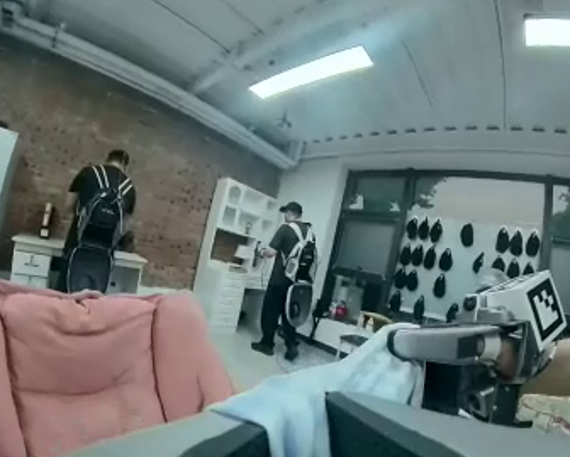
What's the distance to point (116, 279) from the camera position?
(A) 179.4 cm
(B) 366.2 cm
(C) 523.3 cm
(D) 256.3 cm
D

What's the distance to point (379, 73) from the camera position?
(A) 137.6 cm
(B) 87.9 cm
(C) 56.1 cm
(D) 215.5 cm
D

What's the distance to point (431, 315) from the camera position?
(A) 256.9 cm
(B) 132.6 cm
A

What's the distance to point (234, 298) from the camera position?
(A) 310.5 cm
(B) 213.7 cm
A

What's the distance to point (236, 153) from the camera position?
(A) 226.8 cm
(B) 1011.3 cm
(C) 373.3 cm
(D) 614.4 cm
C

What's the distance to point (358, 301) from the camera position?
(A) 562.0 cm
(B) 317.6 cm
B

